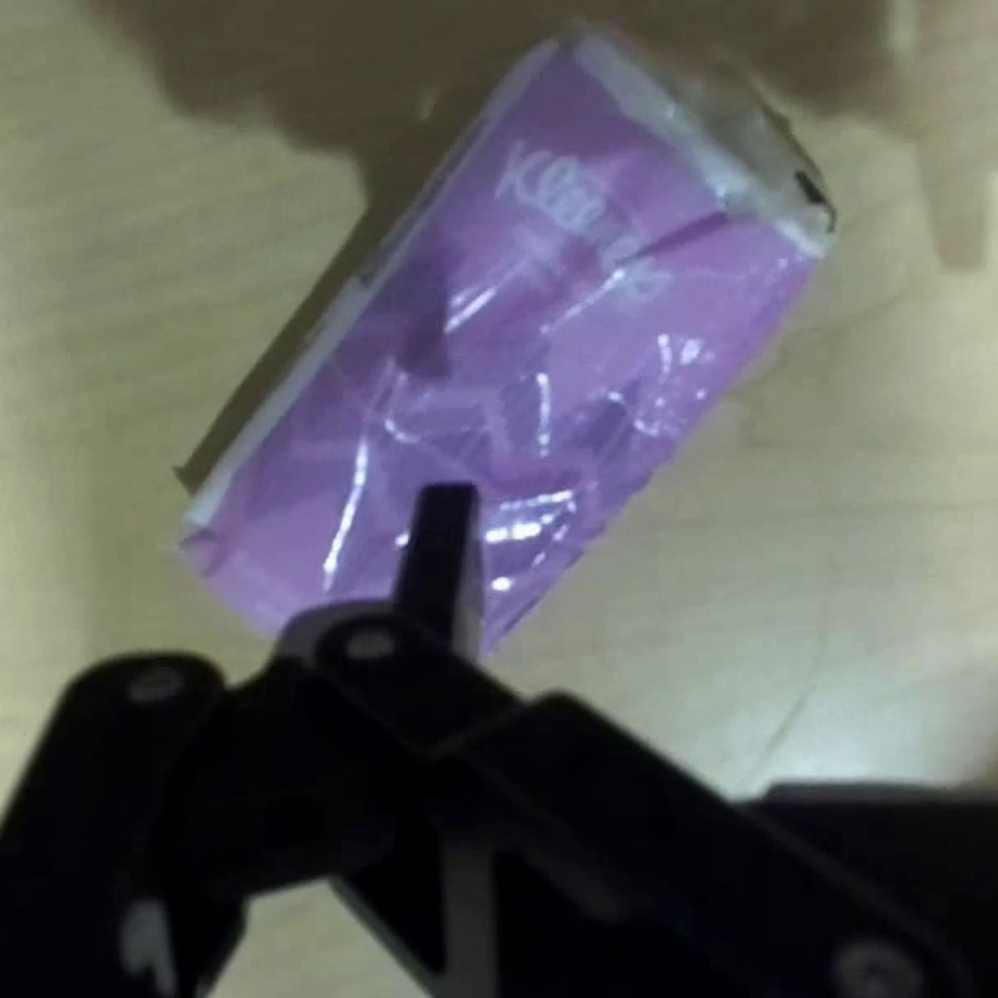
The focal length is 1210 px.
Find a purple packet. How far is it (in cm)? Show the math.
Position in the image: (531, 326)
Endpoints: (257, 629), (742, 85)
Size in pixels = √((742 - 257)² + (629 - 85)²) = 729 px
True size ≈ 12.3 cm
Distance from the camera = focal length · true size / size in pixels = 1210 · 12.3 / 729 = 20.4 cm
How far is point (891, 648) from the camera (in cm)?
22.3
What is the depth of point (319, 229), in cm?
20.9
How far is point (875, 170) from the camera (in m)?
0.205
